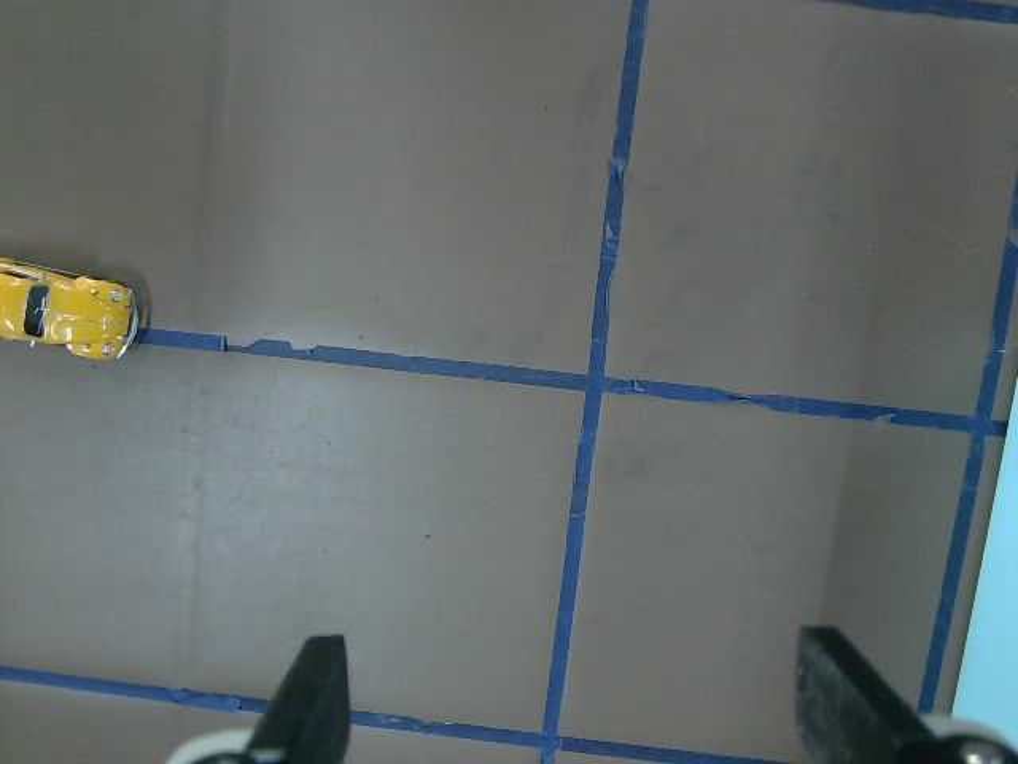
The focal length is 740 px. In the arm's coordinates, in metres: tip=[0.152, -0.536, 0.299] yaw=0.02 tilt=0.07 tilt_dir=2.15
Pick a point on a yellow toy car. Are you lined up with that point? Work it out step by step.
Yellow toy car: at (83, 314)
Spot straight below the gripper: (550, 447)
Offset right in the picture ≈ -0.270 m
Offset up in the picture ≈ 0.088 m
Picture right, in the arm's axes = (cos(yaw), sin(yaw)) = (cos(0.02), sin(0.02)) = (1.000, 0.020)
Picture up, in the arm's axes = (-sin(yaw), cos(yaw)) = (-0.020, 1.000)
Move = offset right × picture right + offset up × picture up = -0.270 × (1.000, 0.020) + 0.088 × (-0.020, 1.000) = (-0.272, 0.083) m
New position = tip + move = (0.152, -0.536) + (-0.272, 0.083) = (-0.120, -0.453) m
Distance to move = √((-0.272)² + 0.083²) = 0.284 m
Lined up (within 0.02 m)? 0.284 ≥ 0.02, so no
